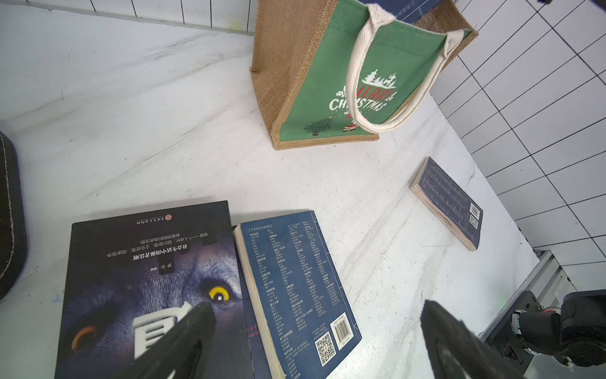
If I poke the left side of the black book at 147,278, as seen in the image, does it move closer to the barcode book at 295,285? yes
If you subtract the horizontal image position of the barcode book at 295,285 from that of the black book at 147,278, measured from the left edge, is the result positive? no
